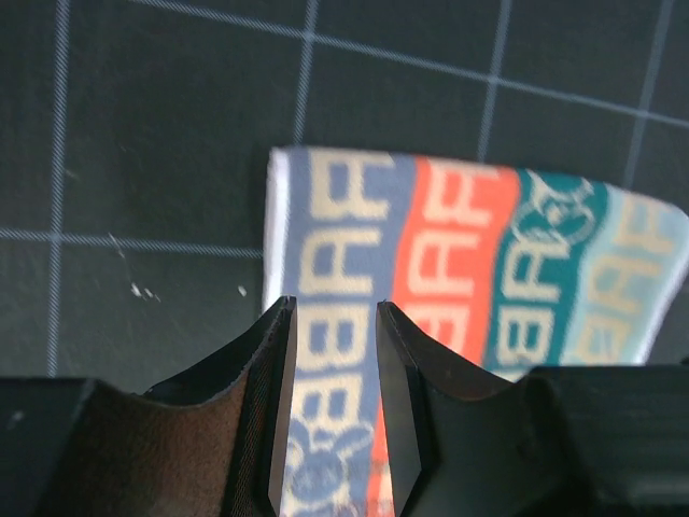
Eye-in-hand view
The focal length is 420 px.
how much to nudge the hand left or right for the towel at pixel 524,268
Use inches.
4.3in to the right
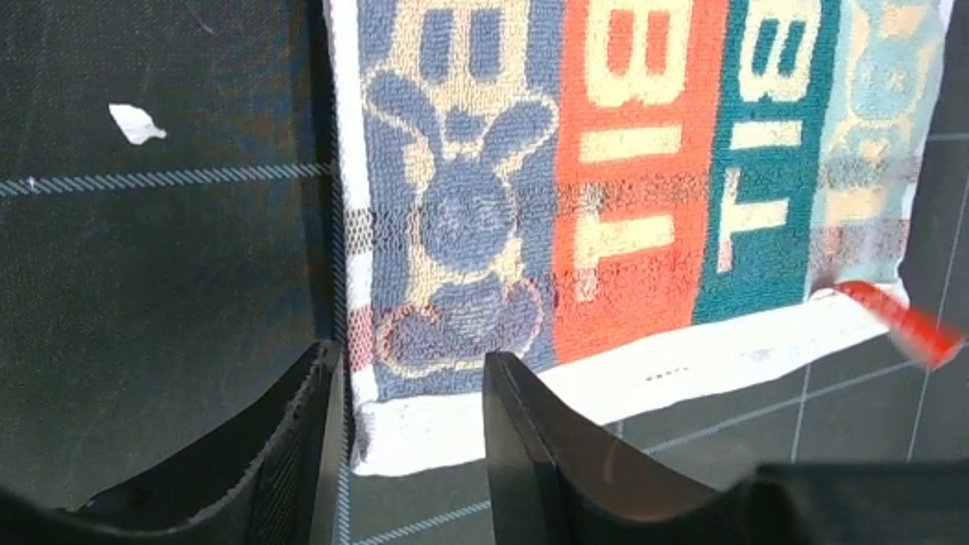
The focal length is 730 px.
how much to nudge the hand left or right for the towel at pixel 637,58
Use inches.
2.5in to the right
